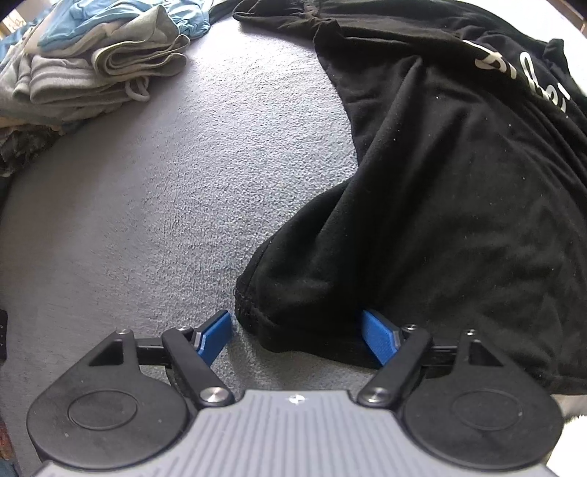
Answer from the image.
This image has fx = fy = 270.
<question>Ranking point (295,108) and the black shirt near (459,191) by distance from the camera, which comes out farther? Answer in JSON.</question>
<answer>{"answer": "point (295,108)"}</answer>
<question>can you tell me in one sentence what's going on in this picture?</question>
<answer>a two-fingered gripper with blue tips is at a black garment spread on a grey surface, with some folded grey and light blue cloth off in the top left corner.</answer>
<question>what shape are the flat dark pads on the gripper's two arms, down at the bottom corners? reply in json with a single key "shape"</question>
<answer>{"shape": "round"}</answer>
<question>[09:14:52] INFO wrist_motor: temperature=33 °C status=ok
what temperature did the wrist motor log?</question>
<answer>33 °C</answer>
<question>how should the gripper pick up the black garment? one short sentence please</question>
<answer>pinch a raised fold of the fabric between the fingertips and lift it slowly.</answer>
